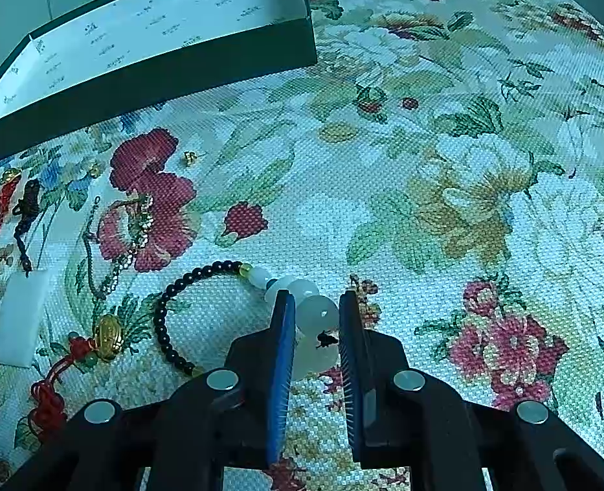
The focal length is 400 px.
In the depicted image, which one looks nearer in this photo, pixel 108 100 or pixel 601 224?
pixel 601 224

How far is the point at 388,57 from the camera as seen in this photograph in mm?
237

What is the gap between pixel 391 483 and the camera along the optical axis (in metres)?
0.12

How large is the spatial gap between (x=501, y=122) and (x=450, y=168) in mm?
48

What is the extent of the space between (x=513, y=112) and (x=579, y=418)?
0.16 metres

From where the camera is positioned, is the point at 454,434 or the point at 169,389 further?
the point at 169,389

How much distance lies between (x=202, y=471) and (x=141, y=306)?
125mm

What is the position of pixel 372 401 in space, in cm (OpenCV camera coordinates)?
(1.4, 3.3, 7.8)

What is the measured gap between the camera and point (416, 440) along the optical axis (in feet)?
0.22

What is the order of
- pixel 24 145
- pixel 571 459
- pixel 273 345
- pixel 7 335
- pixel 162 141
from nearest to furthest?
pixel 571 459
pixel 273 345
pixel 7 335
pixel 162 141
pixel 24 145

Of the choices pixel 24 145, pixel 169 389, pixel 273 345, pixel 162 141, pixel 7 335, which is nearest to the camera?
pixel 273 345

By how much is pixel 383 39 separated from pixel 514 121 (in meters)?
0.12

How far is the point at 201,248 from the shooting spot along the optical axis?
18.0 centimetres

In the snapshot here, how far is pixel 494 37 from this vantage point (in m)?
0.23

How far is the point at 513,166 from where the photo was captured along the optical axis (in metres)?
0.17

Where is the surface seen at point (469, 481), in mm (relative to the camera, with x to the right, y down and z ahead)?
(26, 39, 53)

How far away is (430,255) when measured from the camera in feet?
0.52

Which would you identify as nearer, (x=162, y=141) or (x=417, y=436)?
(x=417, y=436)

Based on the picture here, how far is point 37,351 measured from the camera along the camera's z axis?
0.539ft

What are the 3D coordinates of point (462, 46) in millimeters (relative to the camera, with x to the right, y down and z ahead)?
(110, -134, 232)

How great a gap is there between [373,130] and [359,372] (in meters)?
0.15

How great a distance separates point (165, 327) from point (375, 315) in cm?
8.7

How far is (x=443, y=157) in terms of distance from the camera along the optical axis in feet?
0.61
